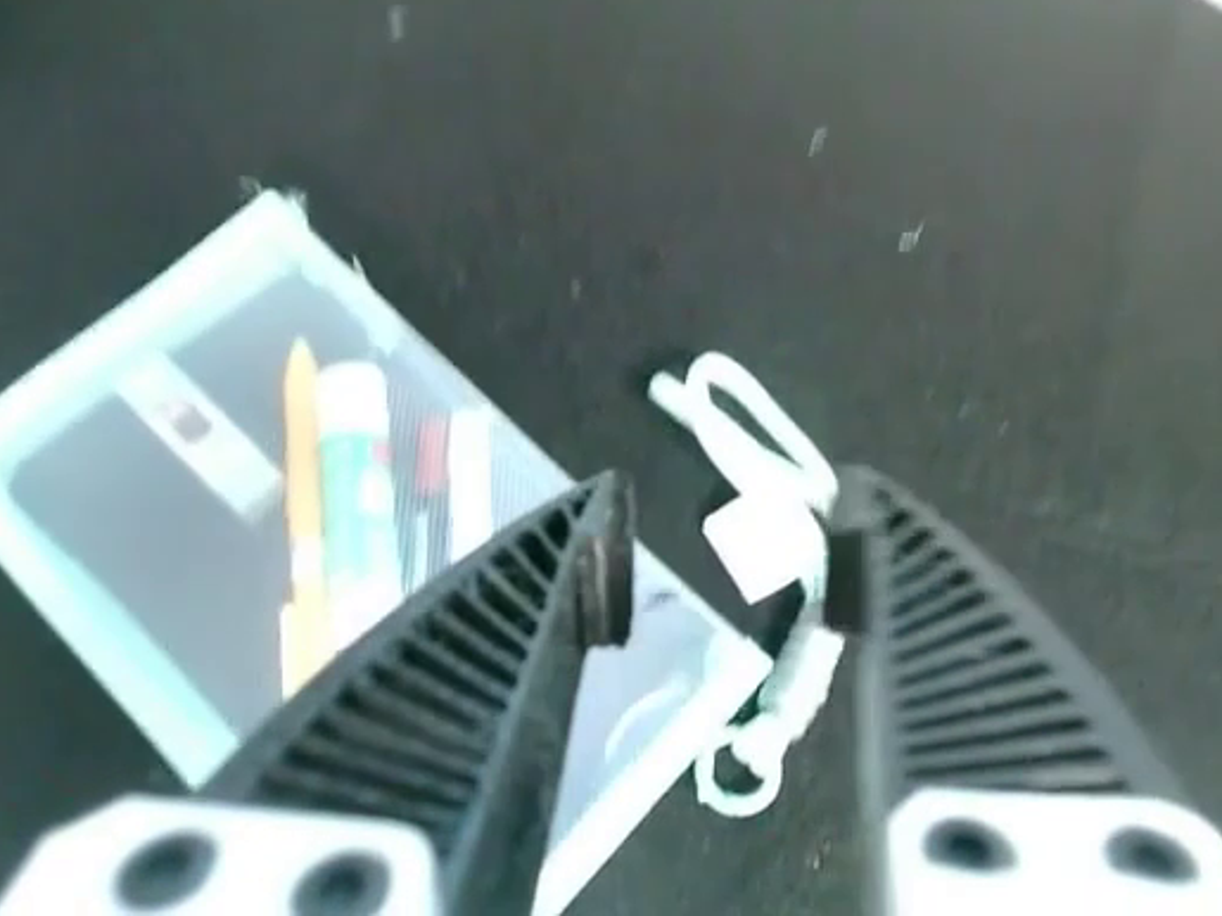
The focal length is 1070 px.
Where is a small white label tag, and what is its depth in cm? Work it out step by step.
Pixel: (762, 535)
Edge pixels: (724, 562), (812, 515)
Apparent span = sqrt((812 - 724)**2 + (562 - 515)**2) = 100 px
Actual span ~ 3.2 cm
Distance from the camera = focal length * actual span / apparent span = 1070 * 3.2 / 100 = 34.2 cm
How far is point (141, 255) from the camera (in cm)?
34.2
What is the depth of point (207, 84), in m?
0.375
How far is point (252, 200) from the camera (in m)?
0.357
